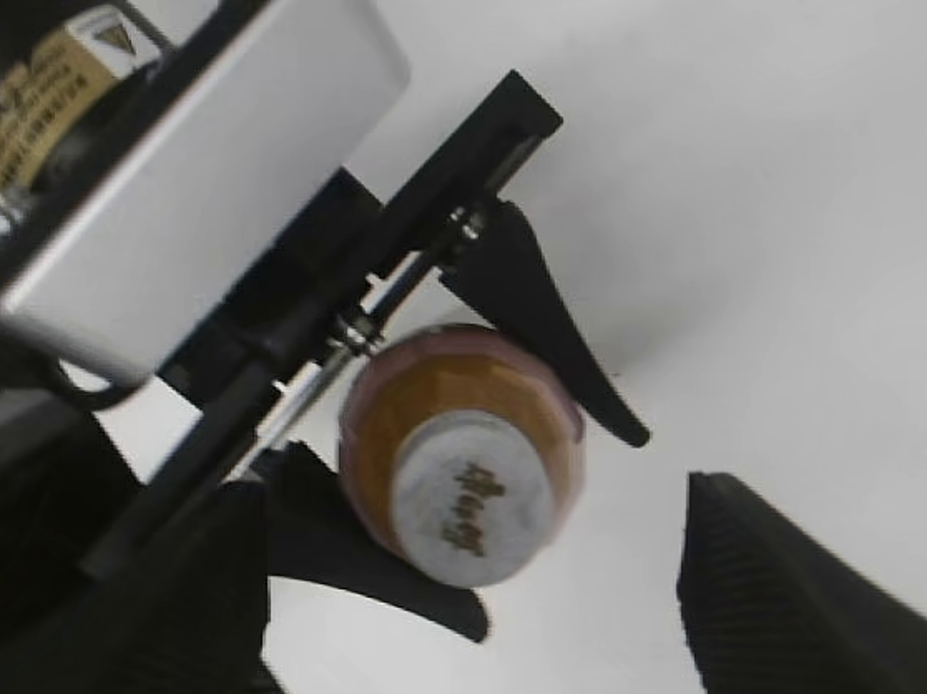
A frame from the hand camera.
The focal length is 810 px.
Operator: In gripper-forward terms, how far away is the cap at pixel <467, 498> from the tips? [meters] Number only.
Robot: 0.022
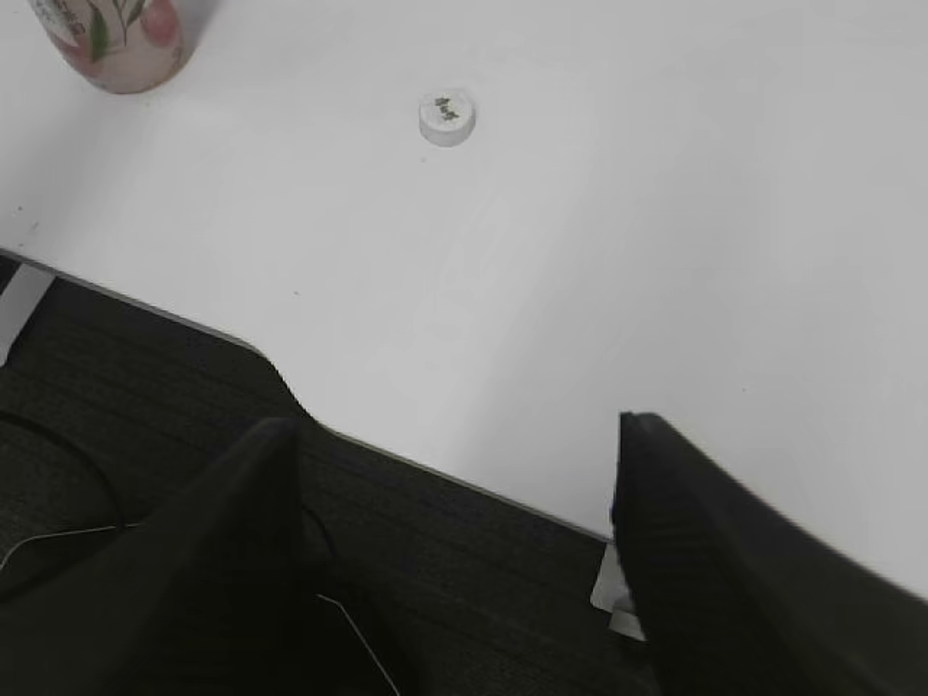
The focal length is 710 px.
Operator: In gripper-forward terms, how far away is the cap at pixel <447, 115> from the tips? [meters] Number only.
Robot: 0.285
